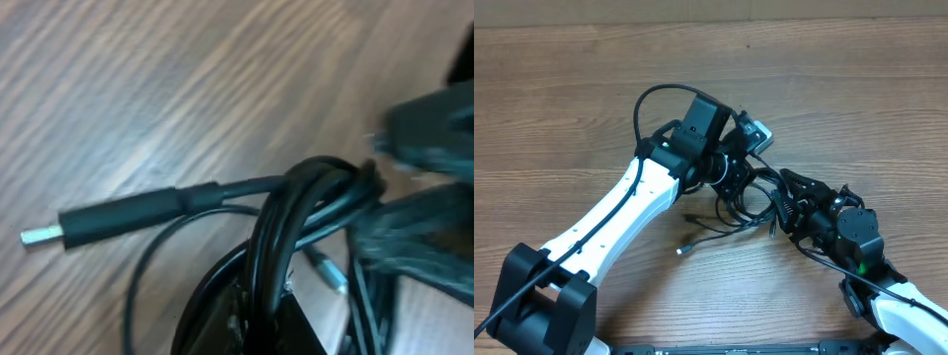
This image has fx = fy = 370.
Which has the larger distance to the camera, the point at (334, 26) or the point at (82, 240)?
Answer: the point at (334, 26)
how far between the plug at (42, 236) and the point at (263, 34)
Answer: 19.0 cm
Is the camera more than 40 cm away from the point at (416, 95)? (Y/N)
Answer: N
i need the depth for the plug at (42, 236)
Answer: 21.0 cm
